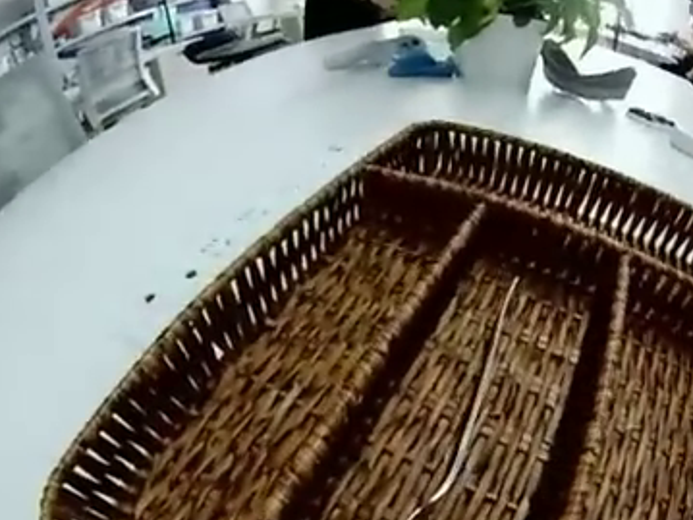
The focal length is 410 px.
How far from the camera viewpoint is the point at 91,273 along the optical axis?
0.299 meters

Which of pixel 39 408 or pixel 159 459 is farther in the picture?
pixel 39 408

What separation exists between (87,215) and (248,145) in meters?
0.195

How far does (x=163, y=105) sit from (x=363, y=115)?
0.469 meters

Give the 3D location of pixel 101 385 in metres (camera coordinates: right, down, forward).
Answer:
(-0.149, 0.064, 0.204)

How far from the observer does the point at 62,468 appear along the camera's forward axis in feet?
0.375

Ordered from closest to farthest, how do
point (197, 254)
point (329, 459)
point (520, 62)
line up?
point (329, 459), point (197, 254), point (520, 62)

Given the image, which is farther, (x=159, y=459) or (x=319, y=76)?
(x=319, y=76)

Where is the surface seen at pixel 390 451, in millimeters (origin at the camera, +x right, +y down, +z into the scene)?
(18, 78, 153)

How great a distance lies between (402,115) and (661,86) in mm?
917

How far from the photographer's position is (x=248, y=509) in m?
0.140

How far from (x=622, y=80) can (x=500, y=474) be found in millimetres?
646

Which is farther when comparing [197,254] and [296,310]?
[197,254]

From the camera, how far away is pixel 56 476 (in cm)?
11.2

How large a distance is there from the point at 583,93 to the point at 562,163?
41.8 cm

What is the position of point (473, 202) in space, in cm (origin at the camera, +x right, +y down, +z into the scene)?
(7.0, -3.5, 22.1)

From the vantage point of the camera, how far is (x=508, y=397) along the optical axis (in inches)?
6.55

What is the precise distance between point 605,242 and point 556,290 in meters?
0.043

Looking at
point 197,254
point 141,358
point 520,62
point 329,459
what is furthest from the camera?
point 520,62

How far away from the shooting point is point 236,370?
0.194 m

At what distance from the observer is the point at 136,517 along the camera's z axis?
13.7 cm

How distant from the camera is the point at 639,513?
11.3cm

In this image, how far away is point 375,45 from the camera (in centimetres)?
68.9
